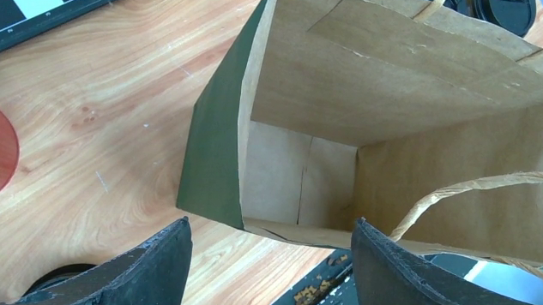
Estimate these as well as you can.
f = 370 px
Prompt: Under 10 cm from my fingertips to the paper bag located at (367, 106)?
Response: no

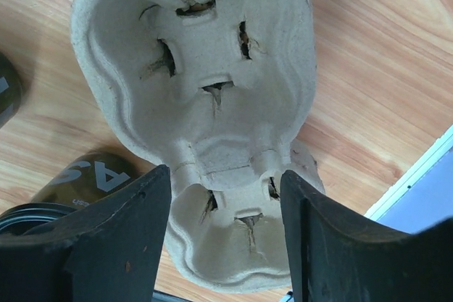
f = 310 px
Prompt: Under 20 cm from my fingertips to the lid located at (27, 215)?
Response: yes

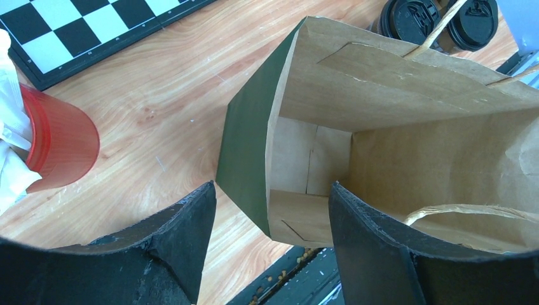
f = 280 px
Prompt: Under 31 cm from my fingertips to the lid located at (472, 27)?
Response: no

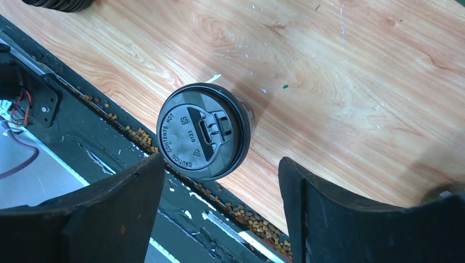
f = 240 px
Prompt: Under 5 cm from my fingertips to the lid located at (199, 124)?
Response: no

